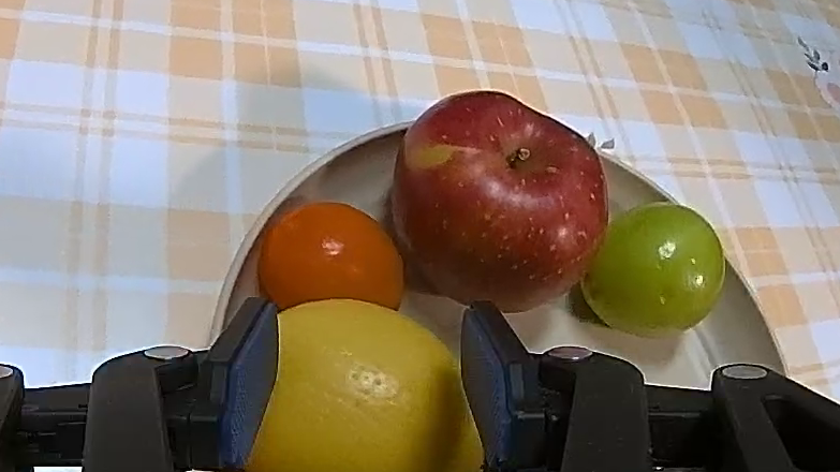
width of the red apple at (498, 204) less than 40 mm? (yes/no)
no
Along the camera's depth axis, is the green fruit at (659, 266) farther or closer than the big yellow lemon at (367, 422)?
farther
Moving the big yellow lemon at (367, 422) toward the green fruit at (659, 266): up or down, as seen in the picture?
up
The red apple at (498, 204) is the destination. Which way should the big yellow lemon at (367, 422) be pushed: left or right?
right
Judging by the photo, is the big yellow lemon at (367, 422) more to the left or more to the right than the green fruit at (659, 266)?
left
If you use the green fruit at (659, 266) as a reference, is the small round orange mandarin at (319, 252) on the left or the right in the photo?
left
